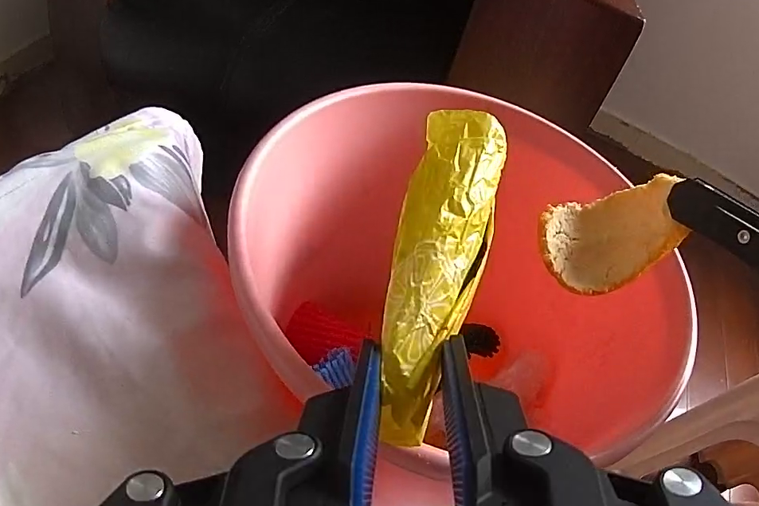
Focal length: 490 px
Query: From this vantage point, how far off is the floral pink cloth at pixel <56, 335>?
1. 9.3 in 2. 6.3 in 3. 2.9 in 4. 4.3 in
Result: 2
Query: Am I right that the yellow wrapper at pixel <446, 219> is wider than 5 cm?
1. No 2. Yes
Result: 1
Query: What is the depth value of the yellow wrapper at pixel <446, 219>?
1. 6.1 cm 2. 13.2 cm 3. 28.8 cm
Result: 2
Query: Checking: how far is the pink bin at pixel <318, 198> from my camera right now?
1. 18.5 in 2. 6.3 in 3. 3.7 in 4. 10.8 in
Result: 4
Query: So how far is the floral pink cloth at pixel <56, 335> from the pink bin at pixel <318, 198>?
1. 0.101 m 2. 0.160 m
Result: 2
